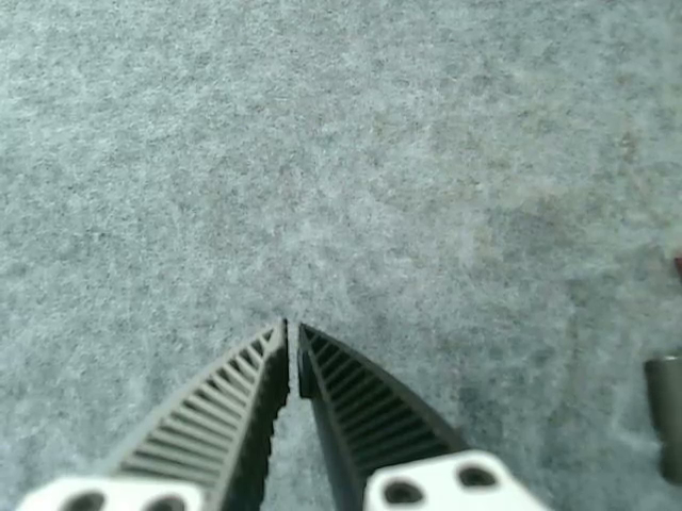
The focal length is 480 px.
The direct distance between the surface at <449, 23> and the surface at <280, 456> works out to 17.6 centimeters.
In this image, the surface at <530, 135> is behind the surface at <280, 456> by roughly 2.8 centimeters.
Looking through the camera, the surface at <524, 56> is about 18.9 centimeters away.
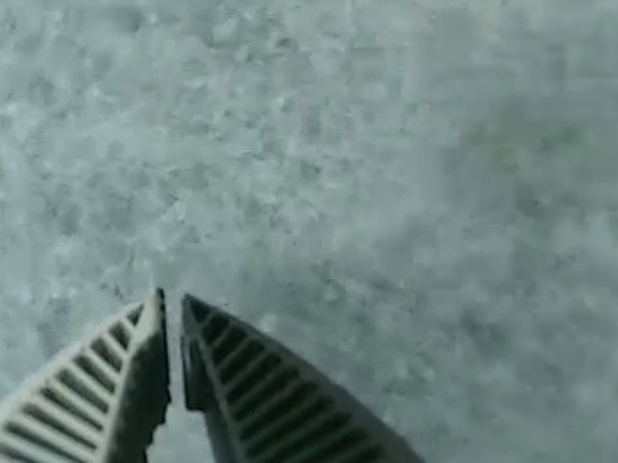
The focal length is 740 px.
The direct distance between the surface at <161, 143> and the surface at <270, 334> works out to 4.7 centimeters.
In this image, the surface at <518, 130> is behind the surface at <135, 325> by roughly 5.3 centimeters.
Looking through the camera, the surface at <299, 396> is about 10.2 centimeters away.
